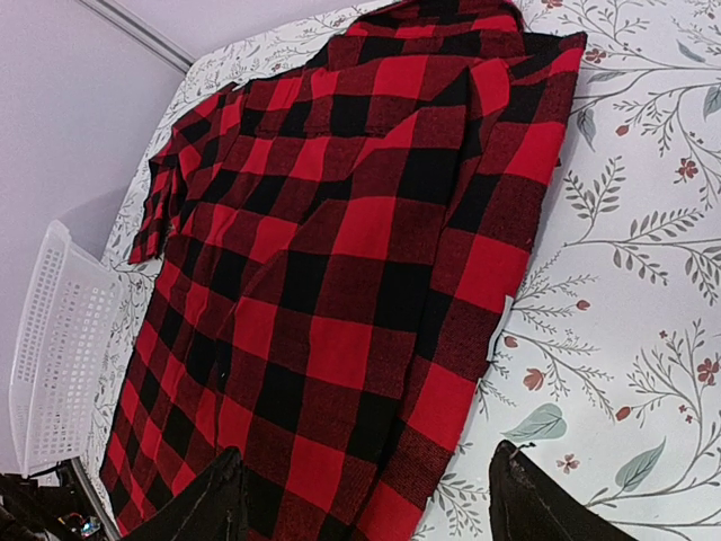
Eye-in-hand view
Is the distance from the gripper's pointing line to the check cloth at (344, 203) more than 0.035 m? no
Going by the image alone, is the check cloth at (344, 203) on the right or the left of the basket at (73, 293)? right
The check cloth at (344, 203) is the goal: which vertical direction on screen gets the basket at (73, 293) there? up
